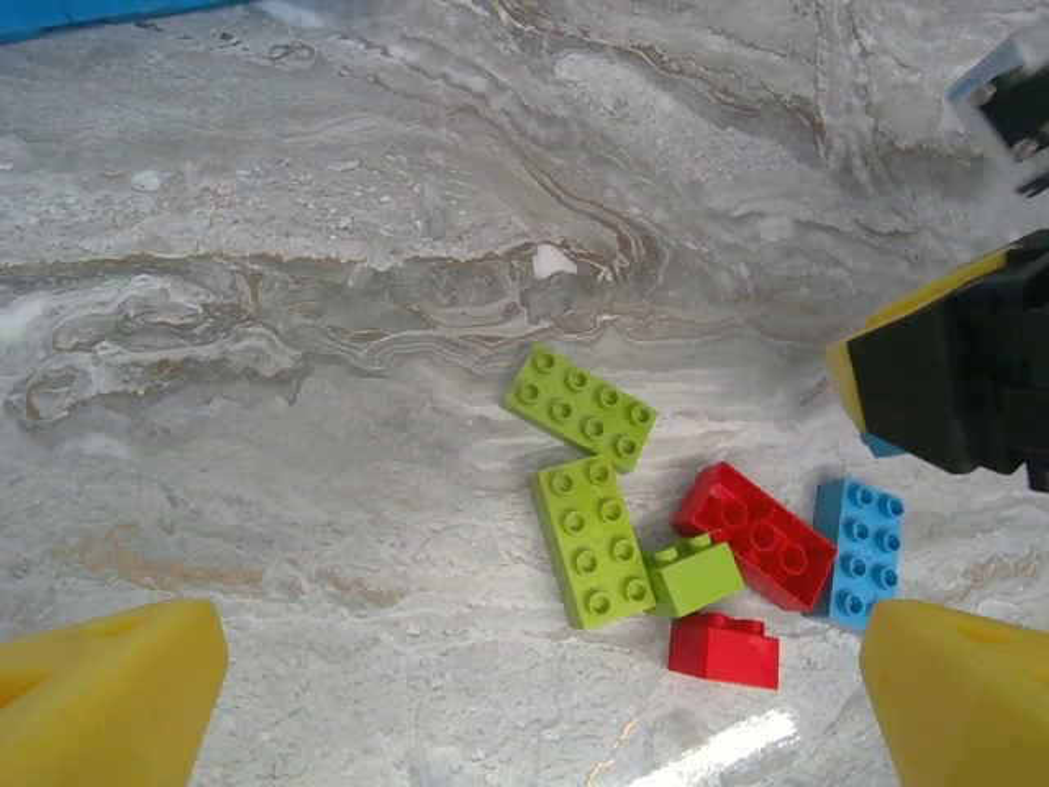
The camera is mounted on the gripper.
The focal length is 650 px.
Would tapping the blue brick at column 858, row 515 from the right move it closer to the middle of the image?
[A] yes
[B] no
=> A
If the lime green brick at column 584, row 520 were shoved sideways into the red plastic brick at column 784, row 558, which side of the lime green brick at column 584, row 520 would take the hit, right or left, as the camera sees it?
[A] right
[B] left
=> A
If a robot asked for the item further left, in the camera's view, chose wrongly, which did it take, the blue brick at column 858, row 515 or the lime green brick at column 584, row 520?
[A] the blue brick
[B] the lime green brick
=> A
